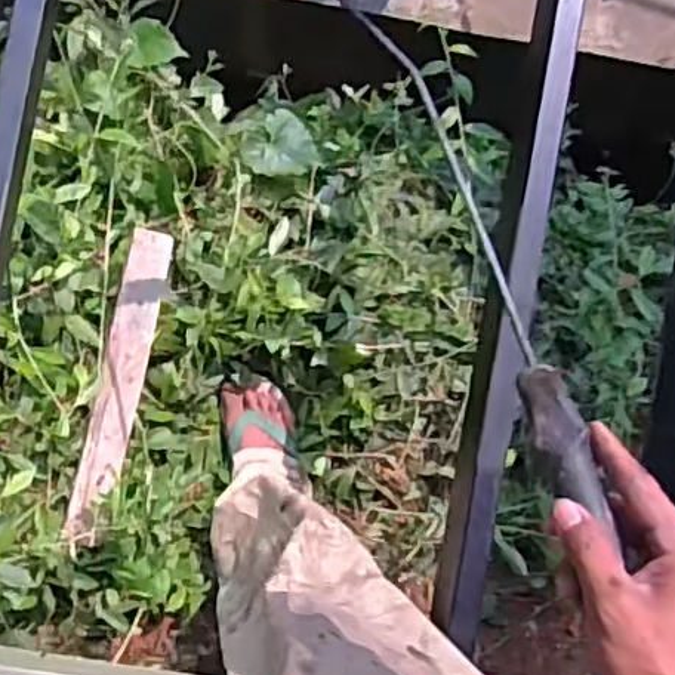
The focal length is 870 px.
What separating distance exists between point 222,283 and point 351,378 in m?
0.227

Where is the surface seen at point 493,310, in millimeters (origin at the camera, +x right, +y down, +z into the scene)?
(152, -27, 880)

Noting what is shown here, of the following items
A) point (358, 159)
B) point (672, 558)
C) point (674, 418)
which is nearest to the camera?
point (672, 558)

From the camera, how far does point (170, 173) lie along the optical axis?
1164mm

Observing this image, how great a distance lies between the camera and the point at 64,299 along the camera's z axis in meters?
1.067

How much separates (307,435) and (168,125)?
482 mm

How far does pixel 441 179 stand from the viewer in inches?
58.46

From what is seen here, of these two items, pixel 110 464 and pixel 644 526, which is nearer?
pixel 644 526

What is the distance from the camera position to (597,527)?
0.488 metres

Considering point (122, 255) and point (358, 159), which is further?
point (358, 159)

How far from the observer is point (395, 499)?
1224 mm

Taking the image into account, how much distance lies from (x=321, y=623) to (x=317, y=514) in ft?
0.705

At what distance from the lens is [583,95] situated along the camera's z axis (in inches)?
82.46

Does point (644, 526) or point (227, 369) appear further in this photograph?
point (227, 369)

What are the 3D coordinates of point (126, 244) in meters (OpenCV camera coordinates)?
(-0.284, -0.124, 1.144)

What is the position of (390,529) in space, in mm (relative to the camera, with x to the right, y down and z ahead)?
(70, 268, 1224)

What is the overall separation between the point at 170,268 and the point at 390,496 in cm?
43.9

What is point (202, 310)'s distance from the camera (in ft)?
3.735

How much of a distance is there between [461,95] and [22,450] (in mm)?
880

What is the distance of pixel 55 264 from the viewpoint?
3.440ft

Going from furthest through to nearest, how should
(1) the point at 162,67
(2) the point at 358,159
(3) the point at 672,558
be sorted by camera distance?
1. (2) the point at 358,159
2. (1) the point at 162,67
3. (3) the point at 672,558

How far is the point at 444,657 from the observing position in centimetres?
80.4

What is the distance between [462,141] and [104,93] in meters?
0.584
